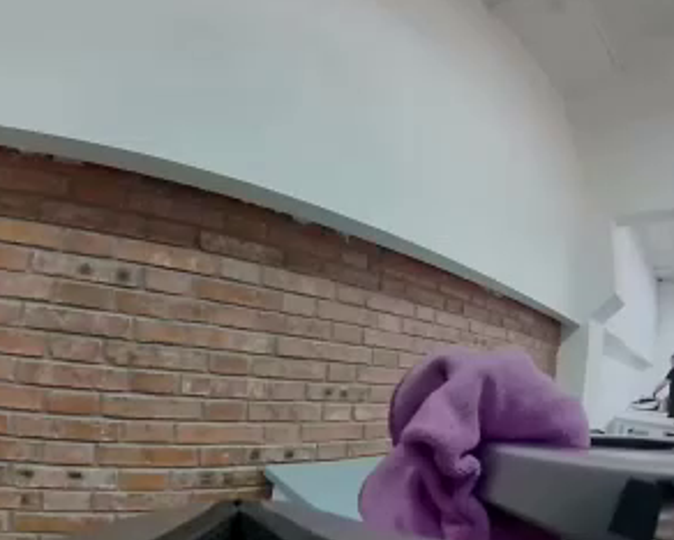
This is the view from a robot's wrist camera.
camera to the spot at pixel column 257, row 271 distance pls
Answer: 34.2 inches
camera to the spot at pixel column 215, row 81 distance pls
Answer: 27.4 inches
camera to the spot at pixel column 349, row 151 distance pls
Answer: 36.3 inches
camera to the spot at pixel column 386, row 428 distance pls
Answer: 43.8 inches
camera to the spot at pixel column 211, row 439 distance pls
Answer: 28.5 inches
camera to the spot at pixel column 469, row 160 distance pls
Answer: 51.8 inches
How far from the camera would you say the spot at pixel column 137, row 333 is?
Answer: 25.7 inches
